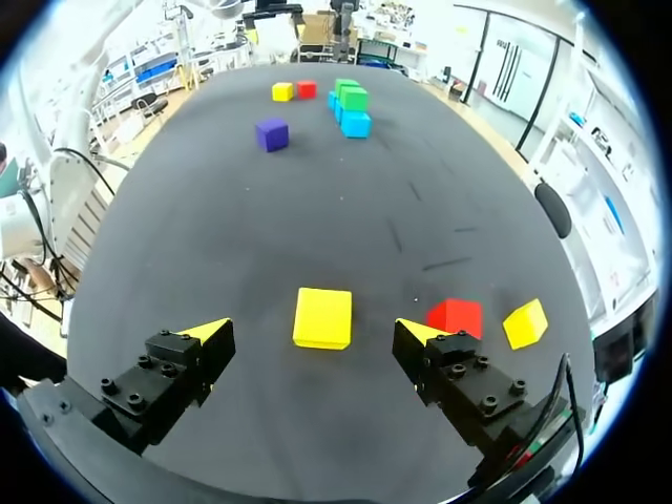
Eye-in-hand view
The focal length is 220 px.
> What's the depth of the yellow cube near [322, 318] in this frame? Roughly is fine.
11 cm.
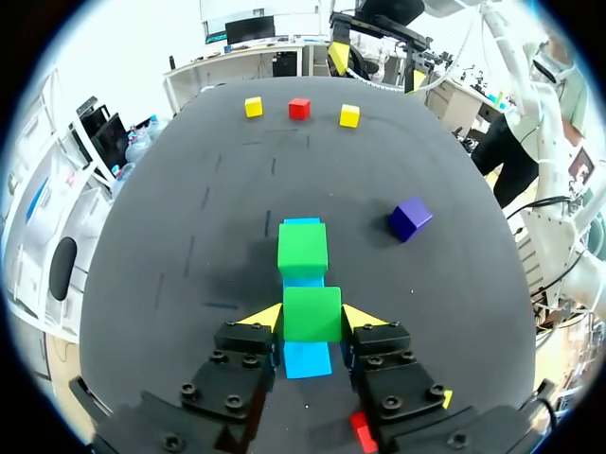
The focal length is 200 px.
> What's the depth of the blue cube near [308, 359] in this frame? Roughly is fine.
11 cm.
